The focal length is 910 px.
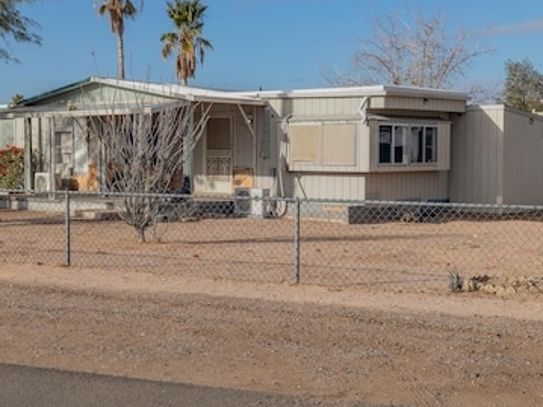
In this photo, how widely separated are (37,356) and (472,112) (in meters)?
16.9

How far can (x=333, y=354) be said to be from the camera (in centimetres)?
754

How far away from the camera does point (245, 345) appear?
7.82 meters

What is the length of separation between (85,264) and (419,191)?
36.1 feet

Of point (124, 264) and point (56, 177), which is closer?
point (124, 264)

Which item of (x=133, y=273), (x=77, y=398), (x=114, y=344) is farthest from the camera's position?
(x=133, y=273)

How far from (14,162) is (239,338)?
59.9 feet

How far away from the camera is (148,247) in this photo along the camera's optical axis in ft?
47.7

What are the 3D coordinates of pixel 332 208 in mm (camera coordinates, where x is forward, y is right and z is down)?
(20087, 1316, 96)

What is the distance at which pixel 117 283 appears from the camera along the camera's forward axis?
10746 millimetres

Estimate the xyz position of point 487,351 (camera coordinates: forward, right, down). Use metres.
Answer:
(7.69, 1.77, 1.22)

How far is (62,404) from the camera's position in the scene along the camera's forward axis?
5967 mm

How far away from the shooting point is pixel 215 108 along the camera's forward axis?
21.7m

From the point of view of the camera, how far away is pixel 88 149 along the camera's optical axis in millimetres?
22692

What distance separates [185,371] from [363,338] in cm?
188

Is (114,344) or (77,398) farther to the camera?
(114,344)

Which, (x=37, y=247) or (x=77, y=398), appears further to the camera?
(x=37, y=247)

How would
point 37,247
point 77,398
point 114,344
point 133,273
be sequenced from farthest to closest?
point 37,247, point 133,273, point 114,344, point 77,398

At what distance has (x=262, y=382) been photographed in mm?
6708

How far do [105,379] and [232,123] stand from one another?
1568 cm

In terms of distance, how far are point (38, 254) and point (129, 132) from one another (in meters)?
3.18

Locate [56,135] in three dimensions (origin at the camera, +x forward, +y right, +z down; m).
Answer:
(23.32, -5.57, -1.76)

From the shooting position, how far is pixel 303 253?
47.4 ft
